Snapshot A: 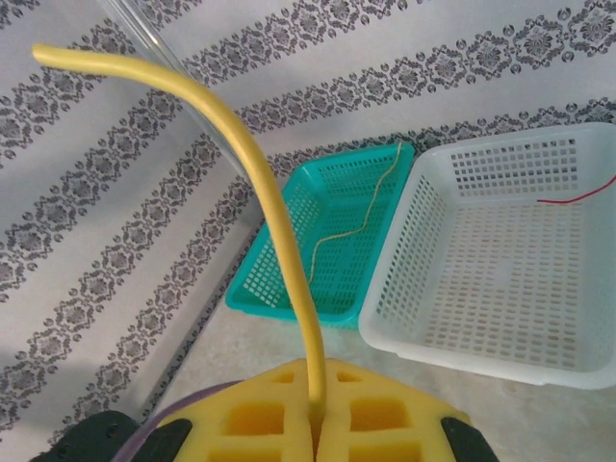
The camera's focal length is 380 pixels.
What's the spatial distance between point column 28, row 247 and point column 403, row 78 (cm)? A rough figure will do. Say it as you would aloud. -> sixty-six centimetres
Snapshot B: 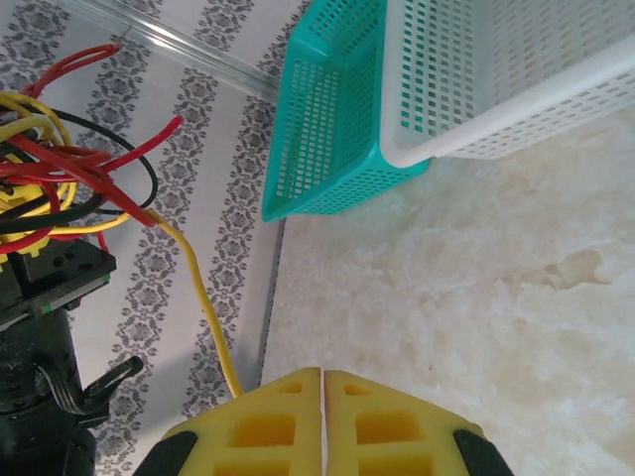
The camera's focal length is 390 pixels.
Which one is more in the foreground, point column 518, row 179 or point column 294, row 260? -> point column 518, row 179
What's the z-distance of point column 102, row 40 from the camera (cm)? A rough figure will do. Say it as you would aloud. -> seventy centimetres
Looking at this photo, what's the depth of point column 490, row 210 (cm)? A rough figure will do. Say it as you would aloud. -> thirty-six centimetres
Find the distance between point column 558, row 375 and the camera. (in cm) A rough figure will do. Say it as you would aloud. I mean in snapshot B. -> twenty-seven centimetres
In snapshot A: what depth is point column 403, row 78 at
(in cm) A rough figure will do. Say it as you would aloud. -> sixty centimetres
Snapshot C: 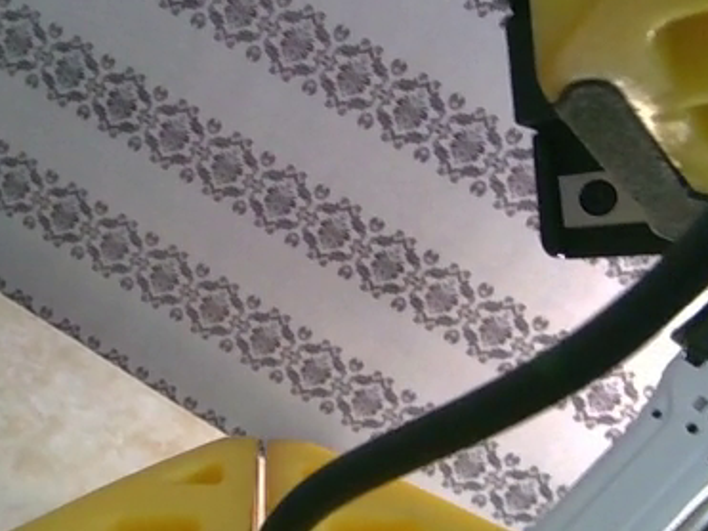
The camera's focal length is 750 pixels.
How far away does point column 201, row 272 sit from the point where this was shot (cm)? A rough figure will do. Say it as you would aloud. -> seventy-four centimetres
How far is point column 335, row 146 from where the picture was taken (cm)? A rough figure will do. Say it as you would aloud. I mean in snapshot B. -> sixty-two centimetres
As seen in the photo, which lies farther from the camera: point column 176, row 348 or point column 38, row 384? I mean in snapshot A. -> point column 176, row 348
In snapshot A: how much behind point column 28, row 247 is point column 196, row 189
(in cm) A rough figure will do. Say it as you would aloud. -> twenty-four centimetres
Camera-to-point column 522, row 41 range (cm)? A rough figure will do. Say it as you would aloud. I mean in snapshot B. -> thirty-six centimetres
